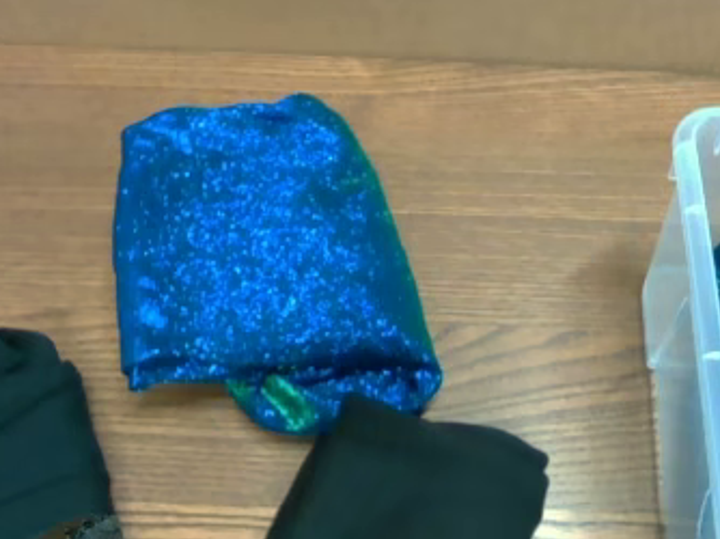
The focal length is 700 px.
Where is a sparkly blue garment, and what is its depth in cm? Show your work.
Position in the image: (268, 296)
Opposite edges: (118, 284), (403, 253)
Size in the image = √((403 - 118)² + (284 - 253)²) = 287 px
Real size ≈ 16.4 cm
Distance = focal length · real size / size in the image = 700 · 16.4 / 287 = 40.0 cm
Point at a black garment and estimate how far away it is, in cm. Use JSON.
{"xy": [1, 460], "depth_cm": 35.7}
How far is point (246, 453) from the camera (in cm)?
40.4
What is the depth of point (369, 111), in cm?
55.2
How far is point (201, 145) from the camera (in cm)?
43.3
